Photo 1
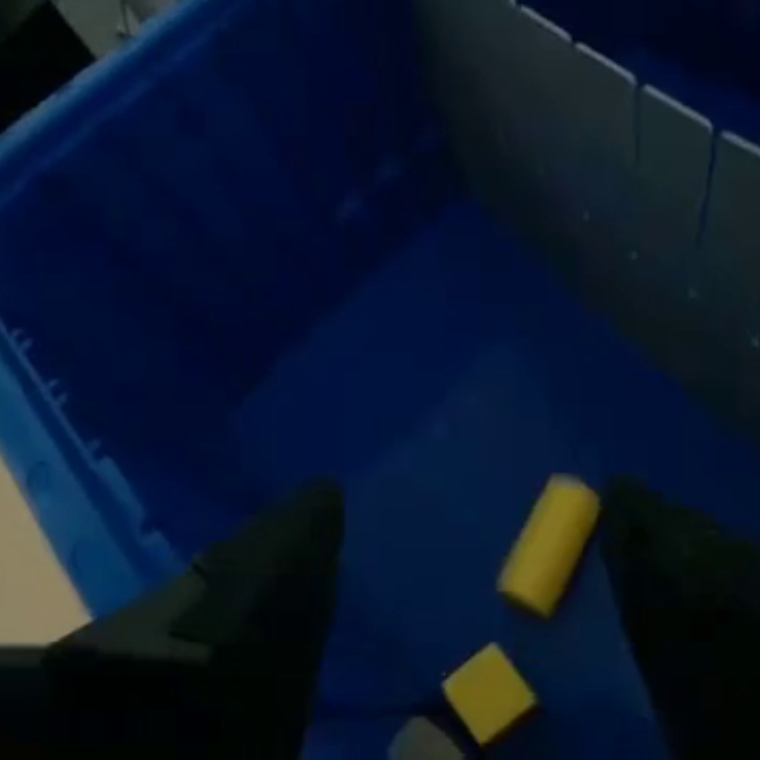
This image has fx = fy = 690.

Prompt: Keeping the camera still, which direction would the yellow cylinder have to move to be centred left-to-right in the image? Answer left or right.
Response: left

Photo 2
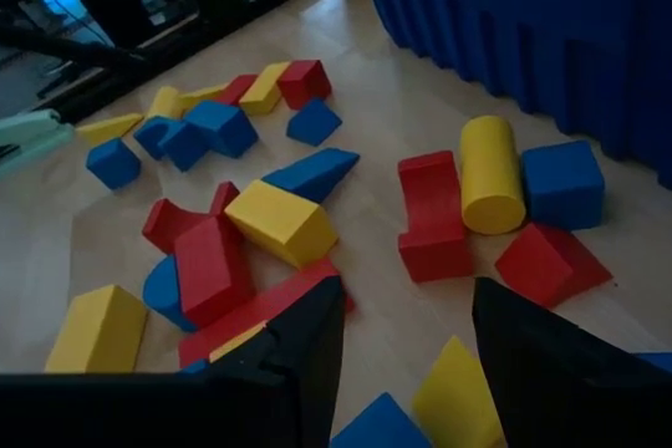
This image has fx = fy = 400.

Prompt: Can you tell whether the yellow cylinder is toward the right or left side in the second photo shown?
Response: right

